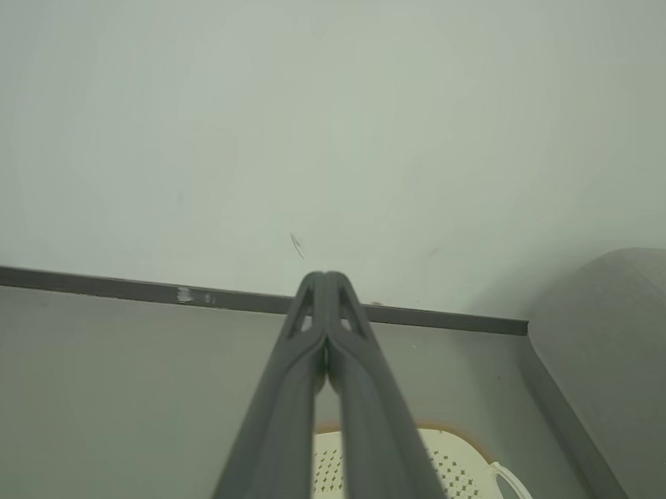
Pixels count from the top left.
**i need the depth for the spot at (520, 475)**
around 57.8 cm

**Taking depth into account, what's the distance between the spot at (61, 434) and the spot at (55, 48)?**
around 48.8 cm

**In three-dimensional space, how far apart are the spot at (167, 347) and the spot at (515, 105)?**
around 65.6 cm

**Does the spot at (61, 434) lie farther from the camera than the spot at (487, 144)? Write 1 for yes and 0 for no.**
0

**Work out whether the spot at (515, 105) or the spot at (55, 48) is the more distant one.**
the spot at (515, 105)

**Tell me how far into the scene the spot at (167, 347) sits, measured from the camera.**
around 60.4 cm

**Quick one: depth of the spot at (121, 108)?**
around 48.6 cm

